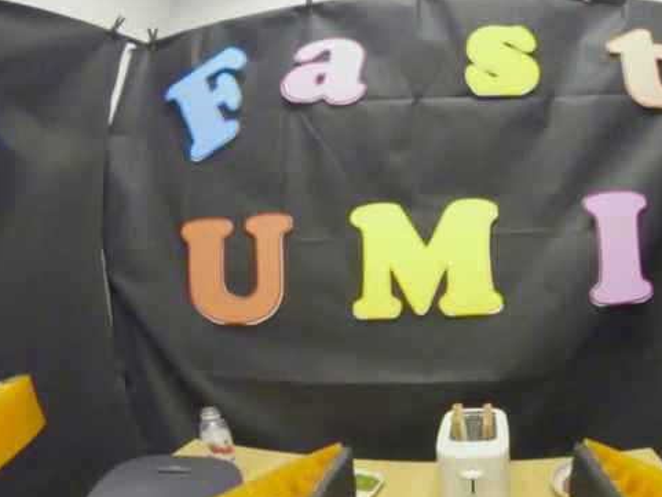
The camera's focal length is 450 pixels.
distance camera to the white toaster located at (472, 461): 60.2 centimetres
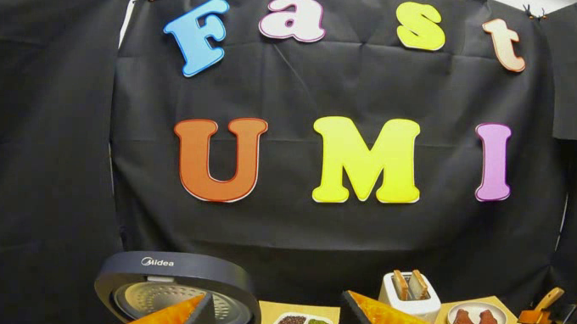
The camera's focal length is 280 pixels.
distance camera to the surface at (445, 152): 76.4 centimetres
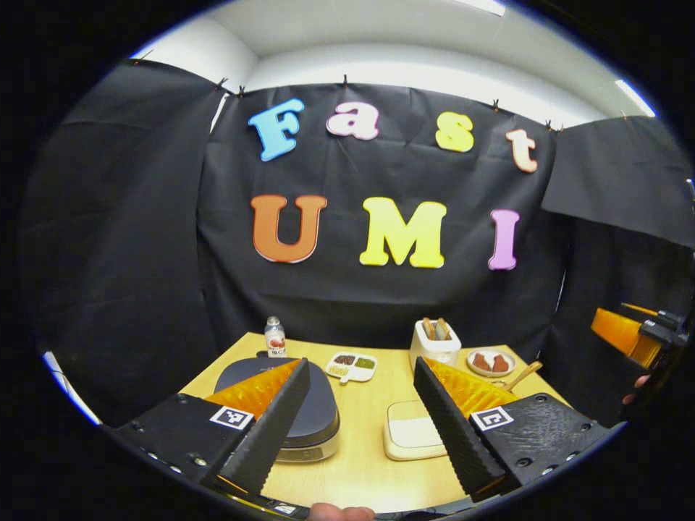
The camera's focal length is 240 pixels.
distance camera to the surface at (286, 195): 85.1 centimetres
